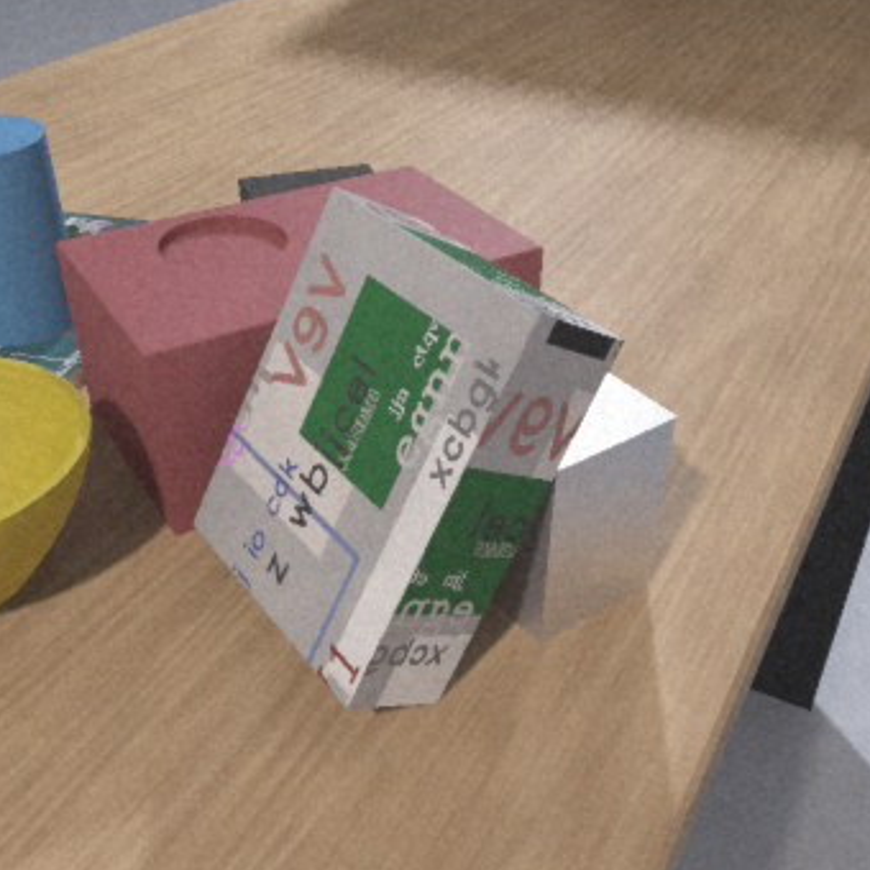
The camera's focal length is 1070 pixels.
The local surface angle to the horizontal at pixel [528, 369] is 89°.
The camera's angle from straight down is 55°.
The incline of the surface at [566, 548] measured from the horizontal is 90°.
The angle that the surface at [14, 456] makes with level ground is 59°.
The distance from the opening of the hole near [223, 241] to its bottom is 0.4 cm.
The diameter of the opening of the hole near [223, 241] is 3.9 cm.
